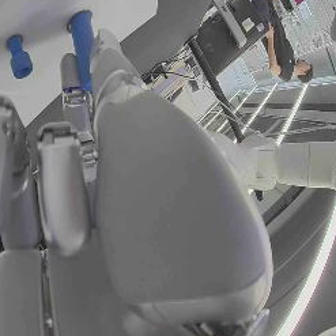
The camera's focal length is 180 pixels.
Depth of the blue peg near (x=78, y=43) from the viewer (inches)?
4.2 inches
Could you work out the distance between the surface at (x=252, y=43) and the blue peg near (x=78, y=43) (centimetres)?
129.1 centimetres
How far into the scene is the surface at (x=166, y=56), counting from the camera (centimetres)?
53.2 centimetres
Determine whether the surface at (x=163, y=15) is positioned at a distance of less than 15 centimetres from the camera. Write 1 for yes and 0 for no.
0
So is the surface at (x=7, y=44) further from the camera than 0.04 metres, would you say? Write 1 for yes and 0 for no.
1
